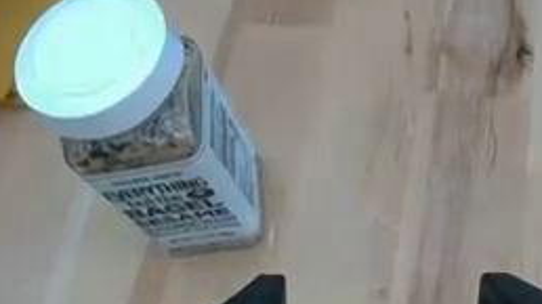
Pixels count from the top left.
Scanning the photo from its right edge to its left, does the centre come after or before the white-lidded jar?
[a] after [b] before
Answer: b
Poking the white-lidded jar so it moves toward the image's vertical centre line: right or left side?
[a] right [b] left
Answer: b
